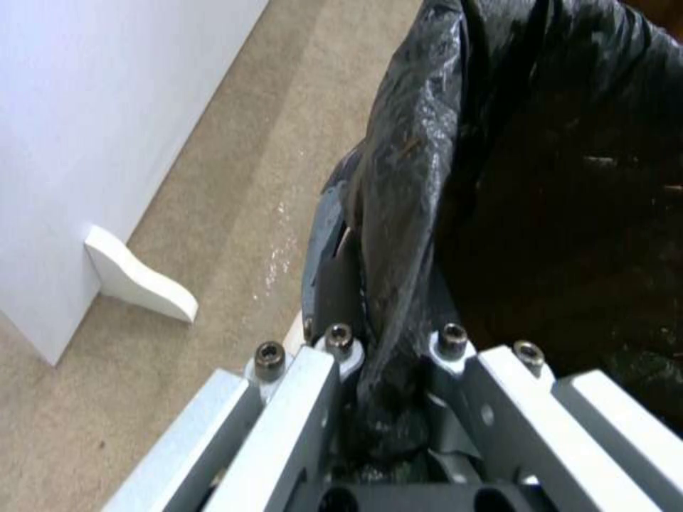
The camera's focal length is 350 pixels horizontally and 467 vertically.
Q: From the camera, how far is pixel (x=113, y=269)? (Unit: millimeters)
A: 485 mm
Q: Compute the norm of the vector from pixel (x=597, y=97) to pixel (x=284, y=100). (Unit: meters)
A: 0.747 m
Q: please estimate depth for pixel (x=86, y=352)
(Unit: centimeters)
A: 49.4 cm
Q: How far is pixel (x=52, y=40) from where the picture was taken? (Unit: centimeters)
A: 35.0 cm
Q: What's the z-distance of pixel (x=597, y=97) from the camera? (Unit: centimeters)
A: 15.9 cm
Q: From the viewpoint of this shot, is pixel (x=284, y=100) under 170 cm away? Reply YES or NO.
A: YES
